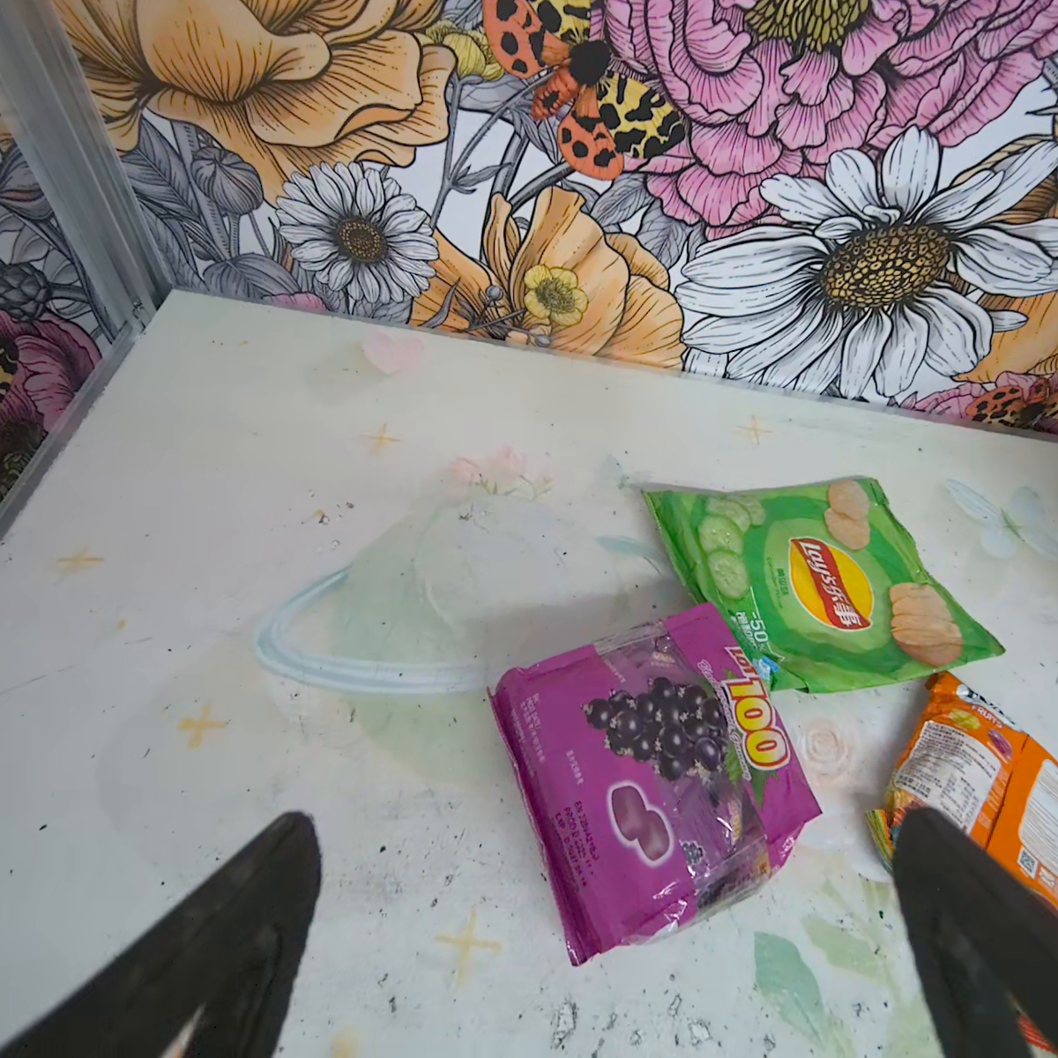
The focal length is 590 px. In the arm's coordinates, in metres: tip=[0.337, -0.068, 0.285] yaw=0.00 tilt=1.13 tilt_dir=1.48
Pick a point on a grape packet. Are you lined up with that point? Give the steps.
Grape packet: at (647, 778)
Going straight down, the gripper lands at: (505, 958)
Offset right in the image ≈ 0.062 m
Offset up in the image ≈ 0.068 m
Image right, in the arm's axes = (cos(yaw), sin(yaw)) = (cos(0.00), sin(0.00)) = (1.000, 0.000)
Image up, in the arm's axes = (-sin(yaw), cos(yaw)) = (0.000, 1.000)
Move = offset right · image right + offset up · image up = 0.062 · (1.000, 0.000) + 0.068 · (0.000, 1.000) = (0.062, 0.068) m
New position = tip + move = (0.337, -0.068) + (0.062, 0.068) = (0.399, 0.000) m
Distance to move = √(0.062² + 0.068²) = 0.092 m
Lined up (within 0.02 m)? 0.092 ≥ 0.02, so no
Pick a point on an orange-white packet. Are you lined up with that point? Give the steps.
Orange-white packet: at (995, 806)
Going straight down, the gripper lands at: (505, 958)
Offset right in the image ≈ 0.290 m
Offset up in the image ≈ 0.070 m
Image right, in the arm's axes = (cos(yaw), sin(yaw)) = (cos(0.00), sin(0.00)) = (1.000, 0.000)
Image up, in the arm's axes = (-sin(yaw), cos(yaw)) = (0.000, 1.000)
Move = offset right · image right + offset up · image up = 0.290 · (1.000, 0.000) + 0.070 · (0.000, 1.000) = (0.290, 0.070) m
New position = tip + move = (0.337, -0.068) + (0.290, 0.070) = (0.627, 0.002) m
Distance to move = √(0.290² + 0.070²) = 0.298 m
Lined up (within 0.02 m)? 0.298 ≥ 0.02, so no
